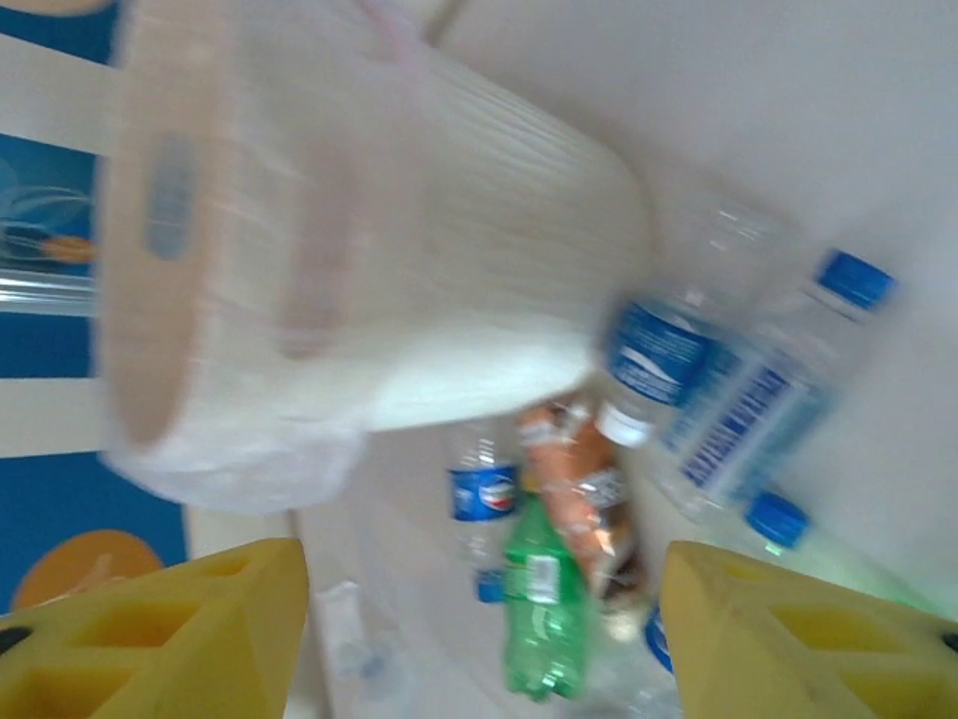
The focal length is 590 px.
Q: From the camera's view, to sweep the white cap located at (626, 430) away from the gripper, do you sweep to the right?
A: yes
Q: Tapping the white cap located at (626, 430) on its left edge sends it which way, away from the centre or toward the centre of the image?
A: away from the centre
